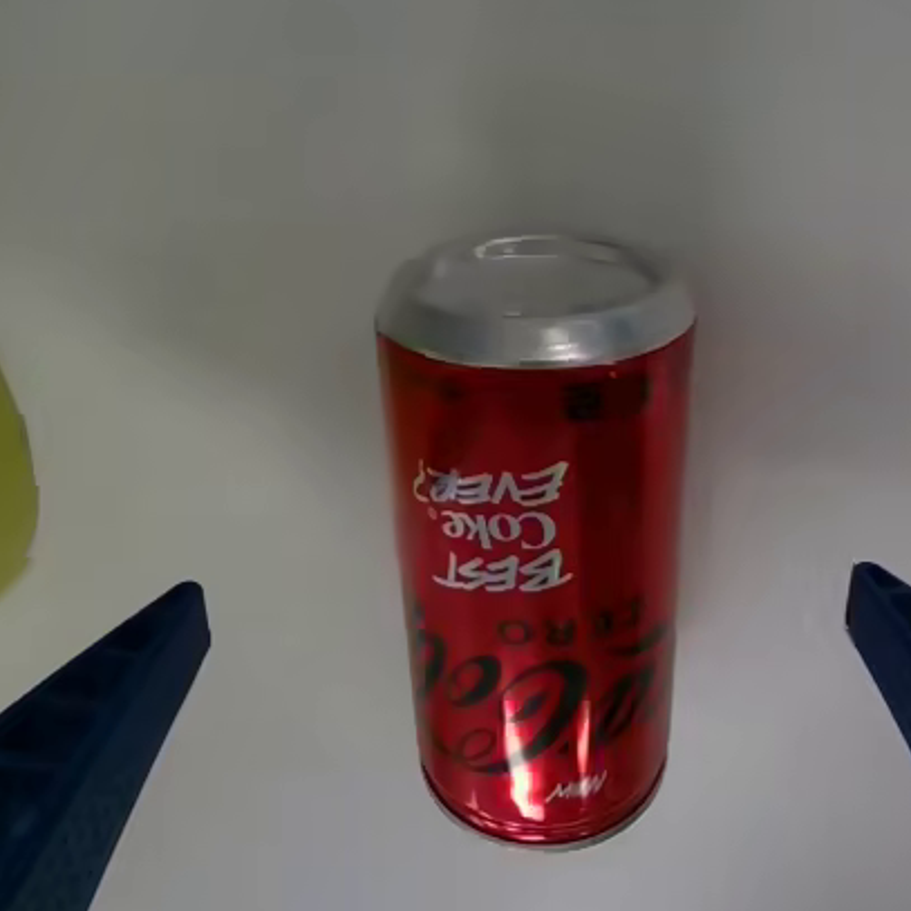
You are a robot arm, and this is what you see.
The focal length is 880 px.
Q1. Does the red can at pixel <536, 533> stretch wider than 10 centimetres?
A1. no

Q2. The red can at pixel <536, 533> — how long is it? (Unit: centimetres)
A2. approximately 11.4 centimetres

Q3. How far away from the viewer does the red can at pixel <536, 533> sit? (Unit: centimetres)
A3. approximately 13.6 centimetres

